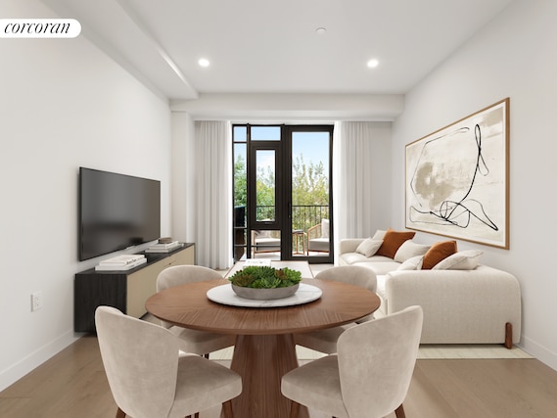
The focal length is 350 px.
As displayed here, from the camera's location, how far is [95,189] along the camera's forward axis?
3076 millimetres

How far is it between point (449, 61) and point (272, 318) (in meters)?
3.81

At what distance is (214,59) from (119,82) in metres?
1.08

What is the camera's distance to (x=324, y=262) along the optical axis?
6.35m

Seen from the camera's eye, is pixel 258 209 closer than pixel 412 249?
No

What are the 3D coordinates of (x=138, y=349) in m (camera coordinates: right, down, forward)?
(-0.48, 0.48, 1.20)

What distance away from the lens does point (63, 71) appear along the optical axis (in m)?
2.74

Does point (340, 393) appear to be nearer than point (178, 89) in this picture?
Yes

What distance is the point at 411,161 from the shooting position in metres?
4.89

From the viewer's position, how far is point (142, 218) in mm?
4072

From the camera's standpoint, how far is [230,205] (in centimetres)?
601

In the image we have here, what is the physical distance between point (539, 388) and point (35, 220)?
3446mm

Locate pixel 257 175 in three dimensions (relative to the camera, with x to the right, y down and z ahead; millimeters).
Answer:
(-368, -601, 6286)

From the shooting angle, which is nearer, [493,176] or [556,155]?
[556,155]

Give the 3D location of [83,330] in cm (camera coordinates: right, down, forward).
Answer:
(-160, 100, 290)

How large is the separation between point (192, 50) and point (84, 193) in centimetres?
196

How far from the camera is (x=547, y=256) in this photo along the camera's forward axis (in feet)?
7.92

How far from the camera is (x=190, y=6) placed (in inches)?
117

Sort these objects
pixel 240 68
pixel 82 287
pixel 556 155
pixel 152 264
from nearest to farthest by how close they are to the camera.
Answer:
1. pixel 556 155
2. pixel 82 287
3. pixel 152 264
4. pixel 240 68

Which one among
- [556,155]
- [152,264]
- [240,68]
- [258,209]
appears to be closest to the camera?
[556,155]

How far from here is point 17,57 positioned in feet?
7.52

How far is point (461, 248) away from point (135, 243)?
11.5 ft

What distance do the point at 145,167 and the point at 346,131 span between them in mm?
3305
